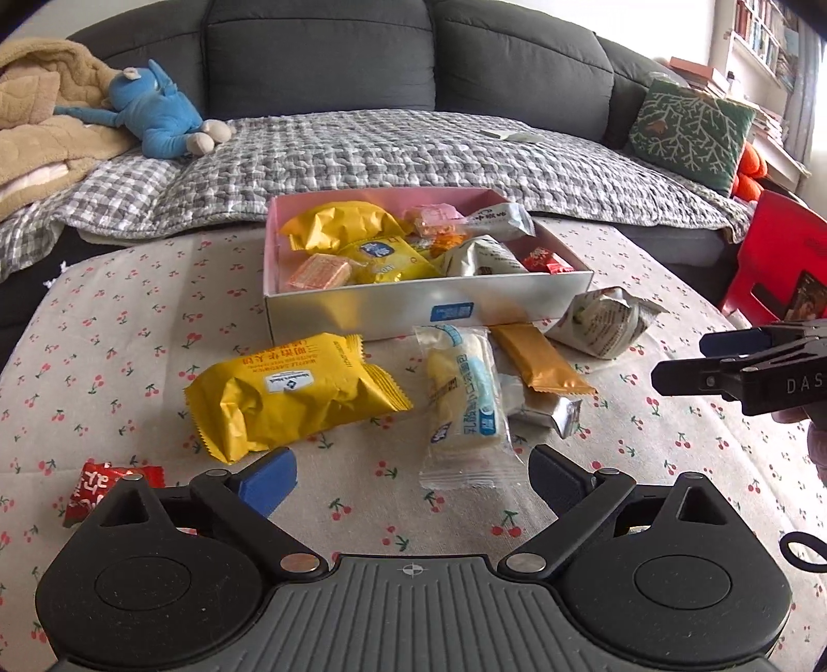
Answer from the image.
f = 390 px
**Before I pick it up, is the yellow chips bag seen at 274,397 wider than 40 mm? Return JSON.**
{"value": true}

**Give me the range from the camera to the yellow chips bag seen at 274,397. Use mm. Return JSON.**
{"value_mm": 182}

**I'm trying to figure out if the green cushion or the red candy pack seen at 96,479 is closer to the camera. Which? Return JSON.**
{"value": "red candy pack"}

